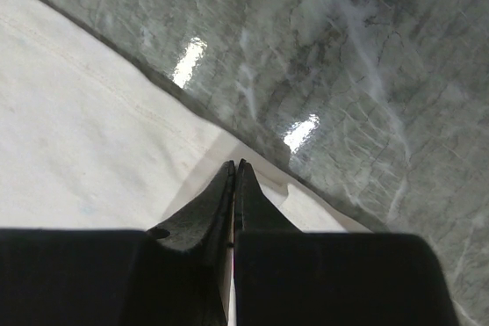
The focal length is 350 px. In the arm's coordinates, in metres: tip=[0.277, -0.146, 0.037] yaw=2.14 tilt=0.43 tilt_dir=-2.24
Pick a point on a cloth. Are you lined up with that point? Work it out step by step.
Cloth: at (75, 143)
Spot straight below the gripper: (247, 141)
Gap right in the picture ≈ -0.095 m
Gap up in the picture ≈ -0.008 m
Picture right, in the arm's axes = (cos(yaw), sin(yaw)) = (cos(2.14), sin(2.14)) = (-0.539, 0.842)
Picture up, in the arm's axes = (-sin(yaw), cos(yaw)) = (-0.842, -0.539)
Move = gap right × picture right + gap up × picture up = -0.095 × (-0.539, 0.842) + (-0.008) × (-0.842, -0.539) = (0.058, -0.076) m
New position = tip + move = (0.277, -0.146) + (0.058, -0.076) = (0.335, -0.222) m
Distance to move = √(0.058² + (-0.076)²) = 0.096 m
Lined up (within 0.02 m)? 0.096 ≥ 0.02, so no
